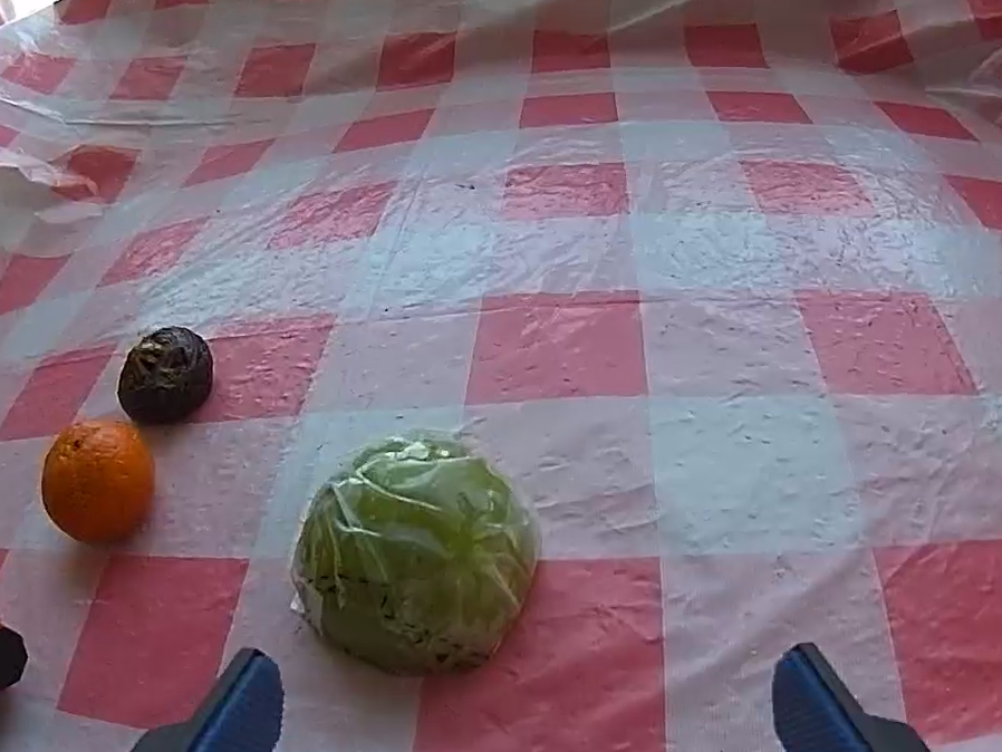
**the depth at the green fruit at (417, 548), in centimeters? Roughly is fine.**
15 cm.

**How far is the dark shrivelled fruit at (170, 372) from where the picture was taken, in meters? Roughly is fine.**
0.22 m.

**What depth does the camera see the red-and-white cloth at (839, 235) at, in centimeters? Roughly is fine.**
25 cm.

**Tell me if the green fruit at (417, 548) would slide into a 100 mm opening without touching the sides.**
Yes.

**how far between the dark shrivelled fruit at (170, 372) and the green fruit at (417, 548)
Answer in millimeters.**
137 mm.

